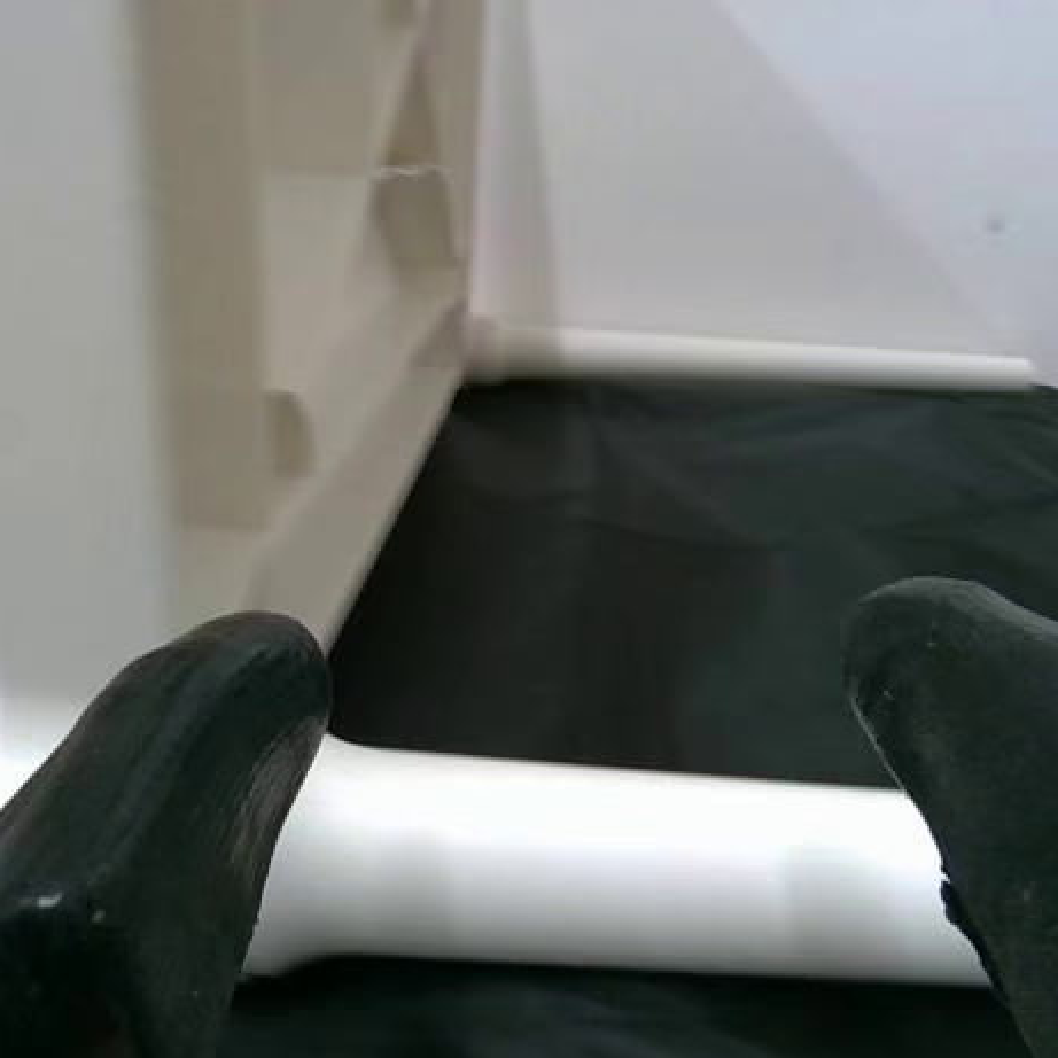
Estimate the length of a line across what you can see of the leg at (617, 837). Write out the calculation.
Real size ≈ 3.5 cm
Opposite edges: (616, 964), (619, 769)
Size in the image = √((619 − 616)² + (964 − 769)²) = 195 px
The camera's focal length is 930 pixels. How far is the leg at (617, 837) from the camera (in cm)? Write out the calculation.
Depth = focal length × real size ÷ size in the image = 930 × 3.5 ÷ 195 = 16.7 cm
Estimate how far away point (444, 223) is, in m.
0.520
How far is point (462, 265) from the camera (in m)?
0.599
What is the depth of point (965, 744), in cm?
7.8
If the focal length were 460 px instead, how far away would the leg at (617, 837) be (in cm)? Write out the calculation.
Depth = focal length × real size ÷ size in the image = 460 × 3.5 ÷ 195 = 8.3 cm
